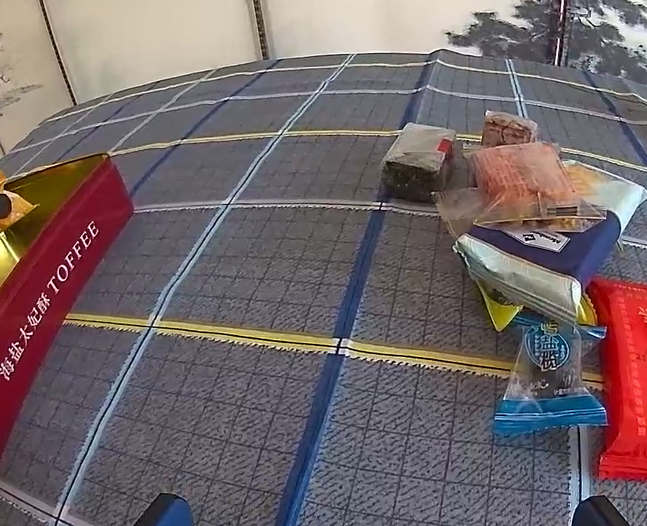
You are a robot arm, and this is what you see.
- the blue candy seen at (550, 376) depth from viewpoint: 5.9in.
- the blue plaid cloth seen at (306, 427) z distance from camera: 6.6in.
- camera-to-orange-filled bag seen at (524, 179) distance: 7.0in.
